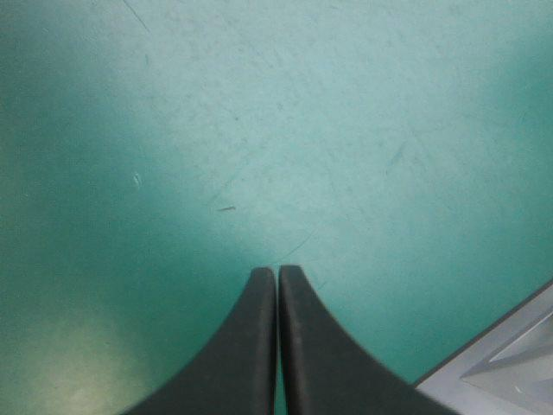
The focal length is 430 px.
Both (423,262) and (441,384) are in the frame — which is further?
(441,384)

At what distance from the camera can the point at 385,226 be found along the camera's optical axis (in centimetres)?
23.6

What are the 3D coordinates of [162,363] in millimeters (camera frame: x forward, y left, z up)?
(216, 56, -89)

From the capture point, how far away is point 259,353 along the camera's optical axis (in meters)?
0.076

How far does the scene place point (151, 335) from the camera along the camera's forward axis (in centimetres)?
21.8

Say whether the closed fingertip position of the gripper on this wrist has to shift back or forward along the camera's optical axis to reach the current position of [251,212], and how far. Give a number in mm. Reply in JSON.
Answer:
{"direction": "forward", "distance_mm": 112}

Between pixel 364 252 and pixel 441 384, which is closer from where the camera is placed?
pixel 364 252

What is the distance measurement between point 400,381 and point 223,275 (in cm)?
16.7

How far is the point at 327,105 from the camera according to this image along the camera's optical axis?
0.246 metres

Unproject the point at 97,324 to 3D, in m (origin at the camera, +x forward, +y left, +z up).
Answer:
(0.217, 0.088, -0.070)

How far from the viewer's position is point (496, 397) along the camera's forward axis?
0.442 meters

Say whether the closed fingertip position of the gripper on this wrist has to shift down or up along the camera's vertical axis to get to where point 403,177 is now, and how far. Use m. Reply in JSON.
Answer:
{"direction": "up", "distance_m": 0.036}

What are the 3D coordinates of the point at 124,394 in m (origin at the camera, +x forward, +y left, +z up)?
(0.212, 0.073, -0.102)

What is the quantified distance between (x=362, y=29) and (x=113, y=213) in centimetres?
17.7

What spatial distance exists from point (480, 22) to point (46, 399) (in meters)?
0.315

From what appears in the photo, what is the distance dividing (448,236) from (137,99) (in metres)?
0.188

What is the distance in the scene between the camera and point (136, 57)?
24.4cm

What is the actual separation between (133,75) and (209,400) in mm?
214

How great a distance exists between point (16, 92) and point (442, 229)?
24.5cm

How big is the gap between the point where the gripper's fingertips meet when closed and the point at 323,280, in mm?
113

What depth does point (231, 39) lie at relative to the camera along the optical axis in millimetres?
249

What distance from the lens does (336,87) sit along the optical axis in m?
0.248

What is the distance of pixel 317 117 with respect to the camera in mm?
244

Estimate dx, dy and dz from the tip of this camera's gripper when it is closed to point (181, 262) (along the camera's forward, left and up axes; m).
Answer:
(0.105, 0.050, -0.009)
